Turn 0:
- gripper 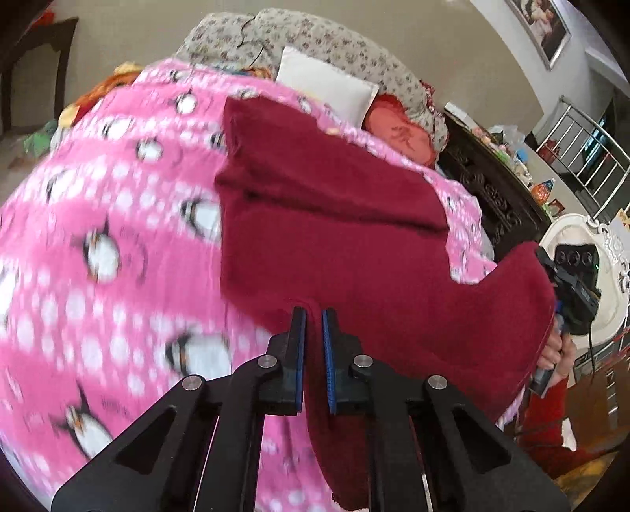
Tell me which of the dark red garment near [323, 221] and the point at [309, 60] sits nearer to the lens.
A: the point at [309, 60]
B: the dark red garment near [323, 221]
B
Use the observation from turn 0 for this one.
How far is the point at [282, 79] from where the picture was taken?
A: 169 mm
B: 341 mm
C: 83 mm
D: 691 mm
D
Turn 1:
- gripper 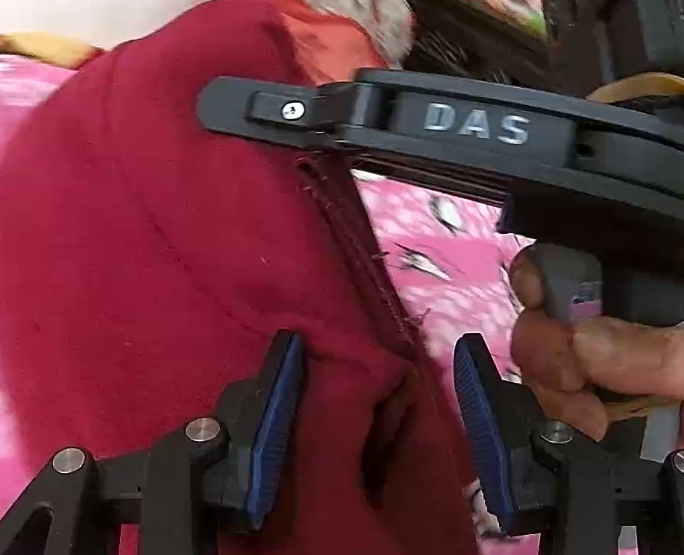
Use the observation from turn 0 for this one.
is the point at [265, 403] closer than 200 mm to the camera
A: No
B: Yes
B
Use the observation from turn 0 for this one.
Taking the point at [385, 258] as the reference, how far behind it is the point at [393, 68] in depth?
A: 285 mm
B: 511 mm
B
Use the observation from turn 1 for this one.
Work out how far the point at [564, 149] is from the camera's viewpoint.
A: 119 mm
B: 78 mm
B
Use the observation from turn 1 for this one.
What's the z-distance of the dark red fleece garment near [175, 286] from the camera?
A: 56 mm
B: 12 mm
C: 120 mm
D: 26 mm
C
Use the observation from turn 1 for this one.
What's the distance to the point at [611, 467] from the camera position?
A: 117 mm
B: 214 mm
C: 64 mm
C
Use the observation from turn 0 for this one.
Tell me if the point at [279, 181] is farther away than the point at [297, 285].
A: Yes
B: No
A
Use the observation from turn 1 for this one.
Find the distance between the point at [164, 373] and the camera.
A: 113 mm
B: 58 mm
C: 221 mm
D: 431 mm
A
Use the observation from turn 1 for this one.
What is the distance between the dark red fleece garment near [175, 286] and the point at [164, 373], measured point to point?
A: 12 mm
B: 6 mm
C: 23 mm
C
